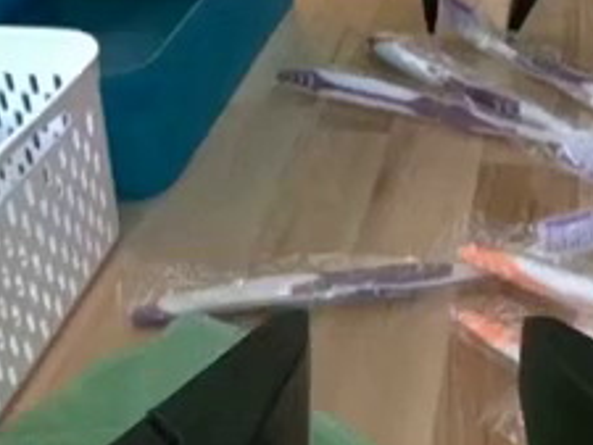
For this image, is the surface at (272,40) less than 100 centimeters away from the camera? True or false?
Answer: true
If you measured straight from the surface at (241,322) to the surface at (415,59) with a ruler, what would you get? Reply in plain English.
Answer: ~20.7 centimeters
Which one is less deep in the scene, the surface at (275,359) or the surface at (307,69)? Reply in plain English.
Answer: It's the surface at (275,359).
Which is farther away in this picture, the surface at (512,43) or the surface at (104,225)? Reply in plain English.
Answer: The surface at (512,43), by depth.
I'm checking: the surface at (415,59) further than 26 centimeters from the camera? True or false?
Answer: true
